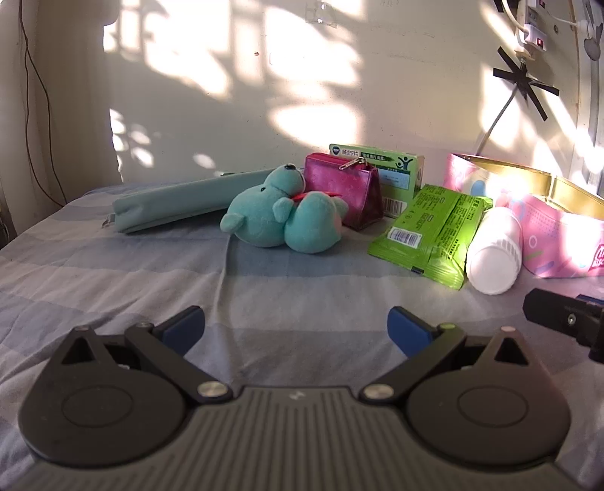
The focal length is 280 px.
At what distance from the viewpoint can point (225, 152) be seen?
482 mm

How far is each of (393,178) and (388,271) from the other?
5.31 inches

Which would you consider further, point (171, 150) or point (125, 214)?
point (171, 150)

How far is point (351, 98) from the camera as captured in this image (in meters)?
0.433

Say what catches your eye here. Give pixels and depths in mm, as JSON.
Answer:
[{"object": "green packet", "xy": [433, 230], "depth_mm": 236}, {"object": "white pill bottle", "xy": [495, 255], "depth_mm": 178}, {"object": "green medicine box", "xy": [392, 174], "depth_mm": 313}, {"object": "teal plush toy", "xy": [279, 217], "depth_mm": 229}, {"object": "sheet", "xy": [264, 302], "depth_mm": 201}, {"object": "teal pencil case", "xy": [177, 206], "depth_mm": 281}]

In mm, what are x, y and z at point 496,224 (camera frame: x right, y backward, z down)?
(175, -200, -16)

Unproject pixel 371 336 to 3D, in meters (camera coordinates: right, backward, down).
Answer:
(0.049, -0.169, 0.060)

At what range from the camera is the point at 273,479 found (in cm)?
3.6

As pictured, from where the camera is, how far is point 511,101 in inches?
15.90

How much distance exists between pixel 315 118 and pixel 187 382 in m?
0.468

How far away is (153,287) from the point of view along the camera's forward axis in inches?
8.35

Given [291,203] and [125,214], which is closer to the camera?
[291,203]

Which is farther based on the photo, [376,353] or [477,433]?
[376,353]

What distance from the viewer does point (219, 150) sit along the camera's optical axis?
481 millimetres

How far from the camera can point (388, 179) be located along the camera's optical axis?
1.044 ft

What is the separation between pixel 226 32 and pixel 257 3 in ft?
0.245

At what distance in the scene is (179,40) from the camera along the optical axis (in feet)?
1.215

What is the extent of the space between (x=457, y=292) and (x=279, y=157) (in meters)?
0.381
